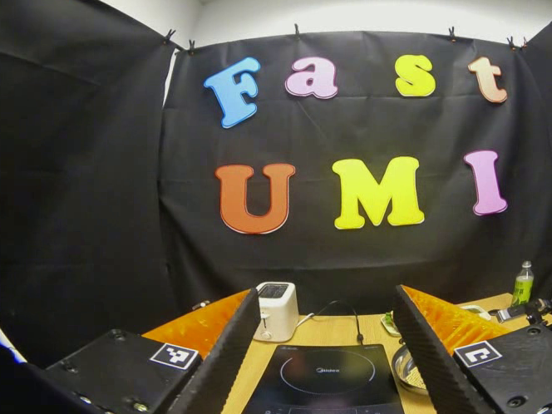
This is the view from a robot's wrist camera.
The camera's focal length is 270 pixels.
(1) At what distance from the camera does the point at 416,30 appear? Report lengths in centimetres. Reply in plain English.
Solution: 105.7 centimeters, roughly.
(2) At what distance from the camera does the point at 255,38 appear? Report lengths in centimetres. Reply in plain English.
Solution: 112.5 centimeters, roughly.
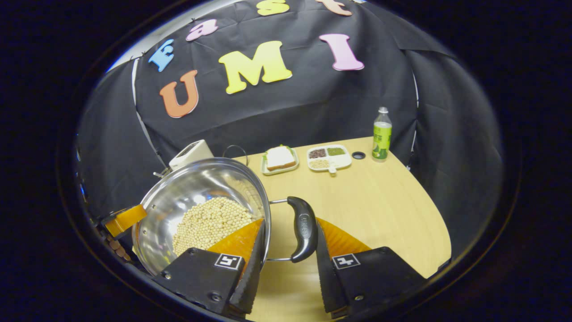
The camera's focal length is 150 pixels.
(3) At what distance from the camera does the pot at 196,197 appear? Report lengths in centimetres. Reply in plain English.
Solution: 23.5 centimeters, roughly.
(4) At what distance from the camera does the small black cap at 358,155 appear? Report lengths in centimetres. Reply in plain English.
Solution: 51.7 centimeters, roughly.
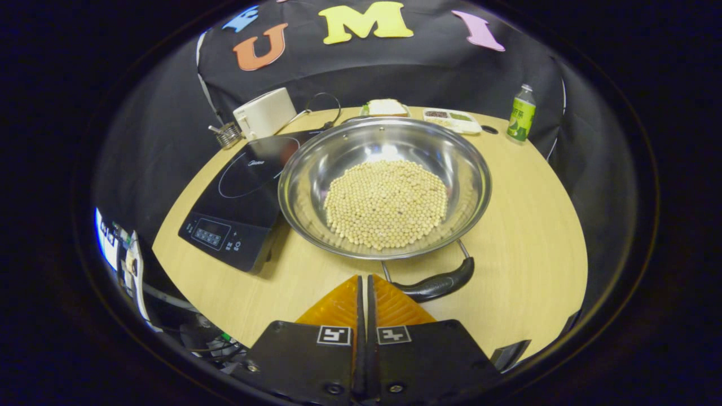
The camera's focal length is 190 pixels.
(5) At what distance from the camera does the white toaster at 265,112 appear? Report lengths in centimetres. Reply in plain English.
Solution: 44.6 centimeters, roughly.
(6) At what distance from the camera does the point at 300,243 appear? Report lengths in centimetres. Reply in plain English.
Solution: 24.9 centimeters, roughly.
